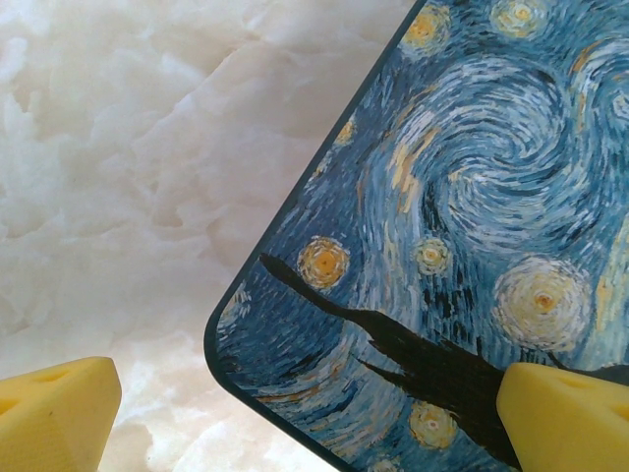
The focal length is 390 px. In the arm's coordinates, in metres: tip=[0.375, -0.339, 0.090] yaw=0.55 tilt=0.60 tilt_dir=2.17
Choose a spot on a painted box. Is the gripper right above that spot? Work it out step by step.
Painted box: pixel (473, 197)
Spot straight below the gripper: (311, 379)
Offset right in the image ≈ 0.042 m
Offset up in the image ≈ 0.045 m
Image right, in the arm's axes = (cos(yaw), sin(yaw)) = (cos(0.55), sin(0.55)) = (0.853, 0.523)
Image up, in the arm's axes = (-sin(yaw), cos(yaw)) = (-0.523, 0.853)
Move = offset right * image right + offset up * image up = 0.042 * (0.853, 0.523) + 0.045 * (-0.523, 0.853) = (0.012, 0.060) m
Goal = tip + move = (0.375, -0.339) + (0.012, 0.060) = (0.387, -0.279) m
Length of the move = sqrt(0.012^2 + 0.060^2) = 0.061 m
Lined up (within 0.02 m)? 0.061 >= 0.02, so no
